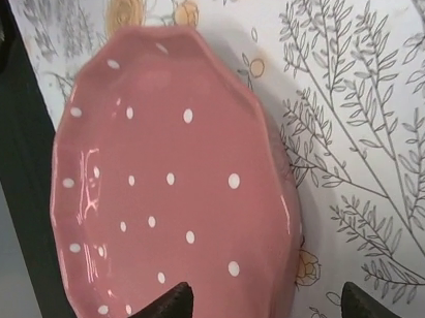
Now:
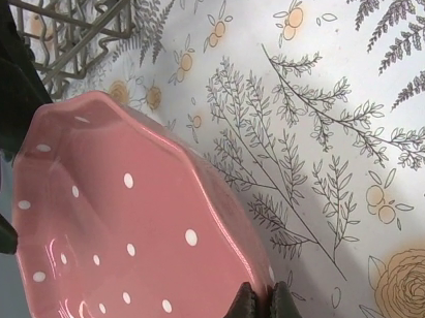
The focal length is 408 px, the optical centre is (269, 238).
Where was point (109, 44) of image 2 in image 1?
out of view
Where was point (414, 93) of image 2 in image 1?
out of view
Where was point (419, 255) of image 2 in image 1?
out of view
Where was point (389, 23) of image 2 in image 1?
out of view
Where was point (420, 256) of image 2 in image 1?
out of view
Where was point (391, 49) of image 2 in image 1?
out of view
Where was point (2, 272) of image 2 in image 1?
out of view
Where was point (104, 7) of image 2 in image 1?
out of view
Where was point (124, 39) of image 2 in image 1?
out of view
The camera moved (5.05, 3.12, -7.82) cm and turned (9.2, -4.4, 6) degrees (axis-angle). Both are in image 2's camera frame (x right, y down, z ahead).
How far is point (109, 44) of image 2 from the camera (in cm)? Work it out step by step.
In image 1: out of view, so can't triangulate
Depth by eye ≈ 34.5 cm
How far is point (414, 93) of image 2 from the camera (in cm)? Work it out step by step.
In image 1: out of view, so can't triangulate
Depth by eye ≈ 17.2 cm
